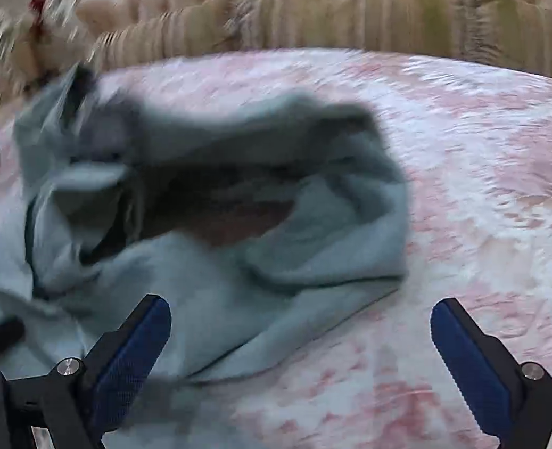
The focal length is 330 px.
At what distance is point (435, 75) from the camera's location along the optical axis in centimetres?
32.3

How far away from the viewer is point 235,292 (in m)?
0.165

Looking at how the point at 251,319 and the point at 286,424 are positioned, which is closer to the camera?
the point at 286,424

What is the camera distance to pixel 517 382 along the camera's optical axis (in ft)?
0.186

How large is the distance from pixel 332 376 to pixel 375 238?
0.235ft

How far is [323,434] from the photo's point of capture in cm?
12.2

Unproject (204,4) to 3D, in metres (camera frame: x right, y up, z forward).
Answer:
(-0.194, 0.559, 0.693)

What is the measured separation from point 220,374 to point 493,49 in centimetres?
72.7

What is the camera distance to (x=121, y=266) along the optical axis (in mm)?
157

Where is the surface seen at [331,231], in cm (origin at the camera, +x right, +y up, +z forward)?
(3.0, -0.4, 17.9)

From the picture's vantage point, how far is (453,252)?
170 mm

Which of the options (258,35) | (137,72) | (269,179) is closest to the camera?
(269,179)

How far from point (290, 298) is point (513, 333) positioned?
120 mm

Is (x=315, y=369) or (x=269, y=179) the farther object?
(x=269, y=179)

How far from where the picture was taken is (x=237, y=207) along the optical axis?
0.220 meters

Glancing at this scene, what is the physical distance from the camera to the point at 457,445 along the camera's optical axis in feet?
0.337

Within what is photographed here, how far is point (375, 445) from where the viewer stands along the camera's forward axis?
0.114 meters

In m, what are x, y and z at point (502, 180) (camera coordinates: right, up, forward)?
(0.165, 0.030, 0.197)

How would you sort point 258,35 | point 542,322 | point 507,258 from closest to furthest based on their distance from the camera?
point 542,322, point 507,258, point 258,35

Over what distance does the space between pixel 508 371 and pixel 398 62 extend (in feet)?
1.301

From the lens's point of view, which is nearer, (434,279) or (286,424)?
(286,424)

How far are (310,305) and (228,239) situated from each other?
7.1cm

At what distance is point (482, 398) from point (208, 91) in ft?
1.349
